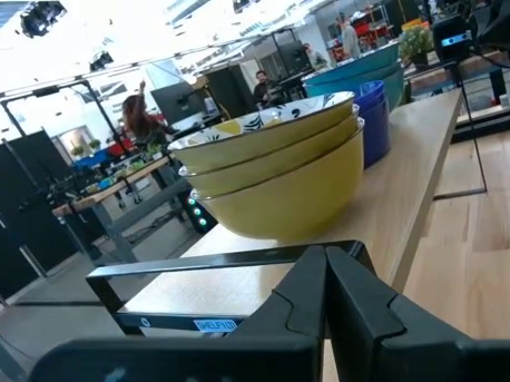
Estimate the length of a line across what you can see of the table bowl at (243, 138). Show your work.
Actual size ~ 10.4 cm
Edge pixels: (179, 159), (352, 101)
Size in the image = sqrt((352 - 179)**2 + (159 - 101)**2) = 182 px
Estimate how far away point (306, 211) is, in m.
0.209
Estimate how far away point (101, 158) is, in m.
3.632
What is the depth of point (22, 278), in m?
3.391
